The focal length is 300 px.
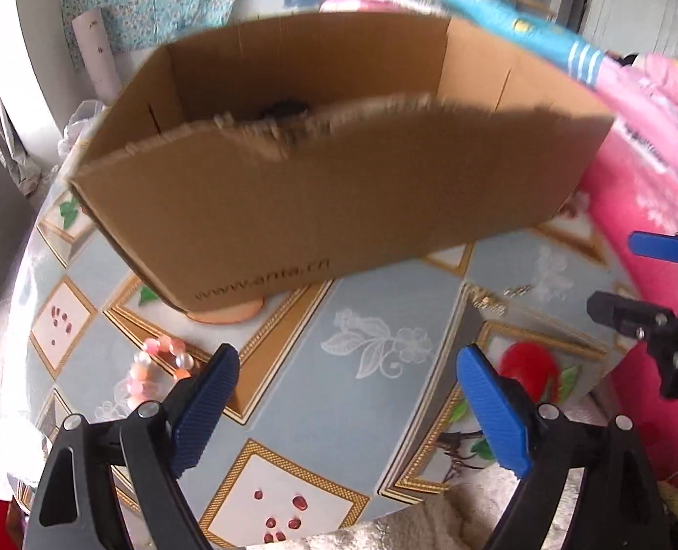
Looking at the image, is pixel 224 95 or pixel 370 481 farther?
pixel 224 95

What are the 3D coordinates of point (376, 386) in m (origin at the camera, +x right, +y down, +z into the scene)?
(0.019, 0.057, 0.147)

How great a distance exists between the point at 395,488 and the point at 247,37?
1.149 feet

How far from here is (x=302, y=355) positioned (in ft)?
0.511

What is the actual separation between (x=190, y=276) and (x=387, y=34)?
291 millimetres

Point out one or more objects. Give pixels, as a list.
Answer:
- pale wall [35, 39]

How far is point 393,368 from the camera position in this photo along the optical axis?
152 millimetres

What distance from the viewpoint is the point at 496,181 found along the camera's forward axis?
0.463 feet

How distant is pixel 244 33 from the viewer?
197 millimetres

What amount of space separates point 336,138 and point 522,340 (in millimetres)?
157

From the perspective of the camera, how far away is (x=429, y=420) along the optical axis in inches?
5.37

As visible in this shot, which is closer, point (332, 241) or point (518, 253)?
point (332, 241)

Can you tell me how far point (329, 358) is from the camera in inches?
6.11

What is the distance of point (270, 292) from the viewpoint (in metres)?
0.169

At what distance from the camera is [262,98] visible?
10.24 inches

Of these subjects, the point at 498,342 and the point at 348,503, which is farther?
the point at 498,342

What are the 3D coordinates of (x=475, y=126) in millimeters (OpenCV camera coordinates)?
(55, -60, 103)

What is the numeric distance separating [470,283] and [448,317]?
0.100 ft
